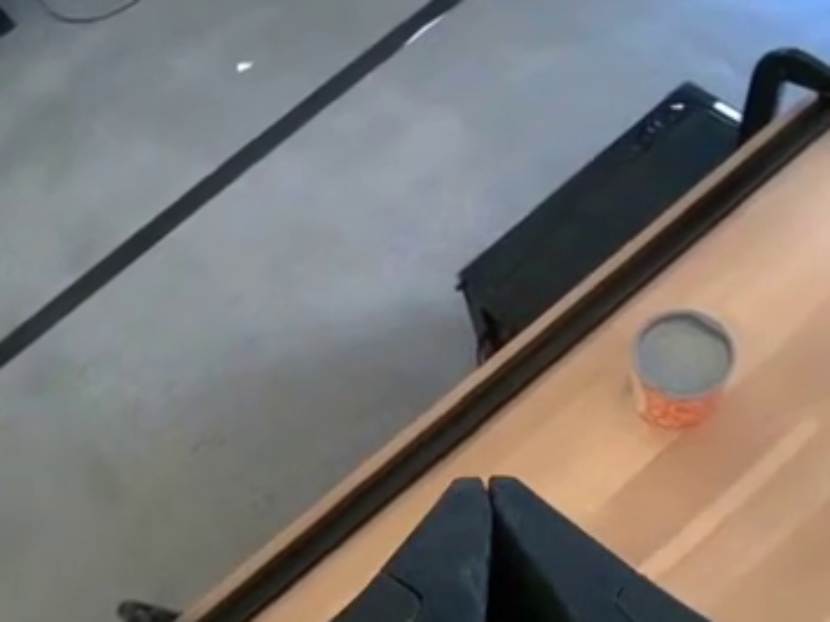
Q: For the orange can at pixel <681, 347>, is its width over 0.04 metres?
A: Yes
